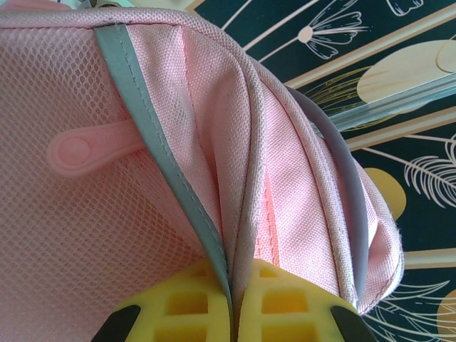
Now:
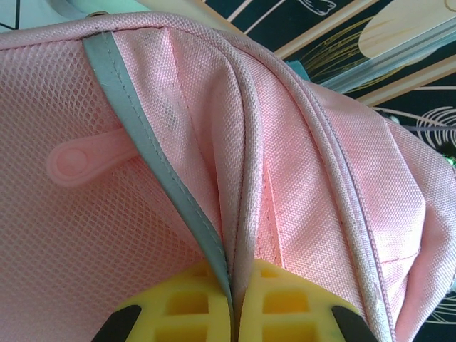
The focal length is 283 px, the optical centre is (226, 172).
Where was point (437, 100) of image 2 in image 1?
[425, 149]
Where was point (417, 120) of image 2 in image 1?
[405, 165]
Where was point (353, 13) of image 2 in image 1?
[353, 61]
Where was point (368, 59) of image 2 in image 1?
[365, 103]
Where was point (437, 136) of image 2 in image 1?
[422, 182]
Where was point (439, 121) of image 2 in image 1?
[426, 168]
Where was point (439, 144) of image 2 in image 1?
[424, 190]
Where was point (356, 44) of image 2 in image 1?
[355, 88]
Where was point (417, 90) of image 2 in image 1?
[408, 138]
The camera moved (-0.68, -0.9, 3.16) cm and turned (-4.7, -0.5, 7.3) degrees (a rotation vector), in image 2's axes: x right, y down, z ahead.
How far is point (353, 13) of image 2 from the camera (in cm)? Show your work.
Match in image 1: (353, 61)
Lens distortion: small
Corrected for the turn = (353, 61) rotated by (4.7, 0.5, -7.3) degrees = (344, 16)
Disparity in x = 344 - 353 = -9 px, too small to triangulate
Depth ~ 60.5 cm
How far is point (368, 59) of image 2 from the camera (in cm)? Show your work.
Match in image 1: (365, 103)
Lens distortion: small
Corrected for the turn = (365, 103) rotated by (4.7, 0.5, -7.3) degrees = (360, 60)
Disparity in x = 360 - 368 = -8 px, too small to triangulate
Depth ~ 78.1 cm
